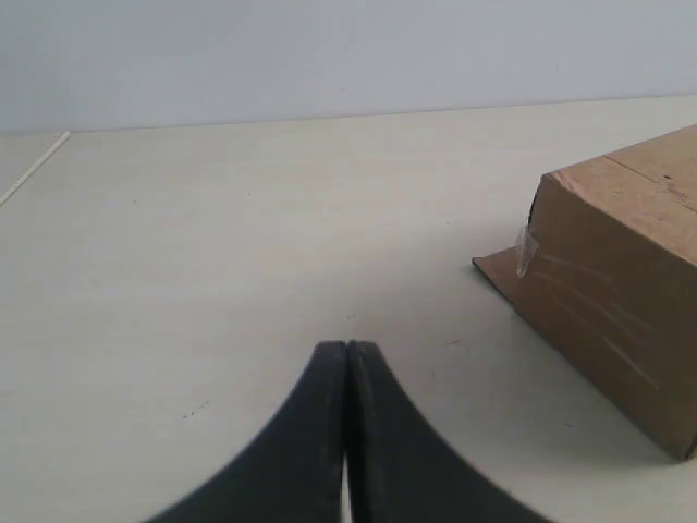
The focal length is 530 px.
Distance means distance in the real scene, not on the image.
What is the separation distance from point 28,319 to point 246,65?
0.370 metres

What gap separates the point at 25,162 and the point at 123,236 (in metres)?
0.233

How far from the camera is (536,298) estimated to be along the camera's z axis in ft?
1.131

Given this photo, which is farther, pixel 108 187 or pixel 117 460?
pixel 108 187

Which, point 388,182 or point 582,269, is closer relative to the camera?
point 582,269

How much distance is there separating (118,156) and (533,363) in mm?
504

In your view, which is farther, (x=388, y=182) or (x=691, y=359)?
(x=388, y=182)

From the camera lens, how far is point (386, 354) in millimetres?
346

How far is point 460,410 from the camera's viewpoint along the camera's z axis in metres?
0.308

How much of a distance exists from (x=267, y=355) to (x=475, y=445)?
0.461 feet

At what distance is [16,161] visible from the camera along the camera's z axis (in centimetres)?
62.3

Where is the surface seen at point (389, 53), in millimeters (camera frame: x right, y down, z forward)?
(50, -213, 626)

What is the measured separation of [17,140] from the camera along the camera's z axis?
26.54 inches

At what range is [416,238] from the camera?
0.450m

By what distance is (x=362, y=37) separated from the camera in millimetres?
614

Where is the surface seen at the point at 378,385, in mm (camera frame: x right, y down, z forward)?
(6, 26, 95)

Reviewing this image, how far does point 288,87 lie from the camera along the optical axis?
25.62 inches

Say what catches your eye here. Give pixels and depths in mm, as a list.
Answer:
- box (621,316): 282 mm
